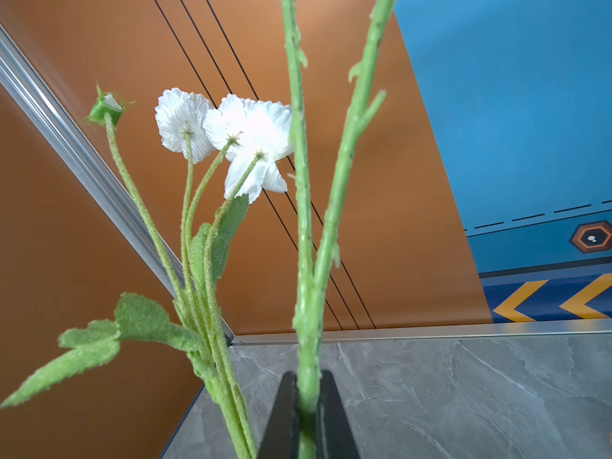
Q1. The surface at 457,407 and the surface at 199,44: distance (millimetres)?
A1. 574

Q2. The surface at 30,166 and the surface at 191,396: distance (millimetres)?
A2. 553

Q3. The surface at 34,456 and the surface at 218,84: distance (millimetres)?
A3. 612

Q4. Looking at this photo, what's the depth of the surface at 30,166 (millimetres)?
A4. 548

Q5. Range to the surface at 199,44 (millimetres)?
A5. 410

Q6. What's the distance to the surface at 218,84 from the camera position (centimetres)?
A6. 43.4

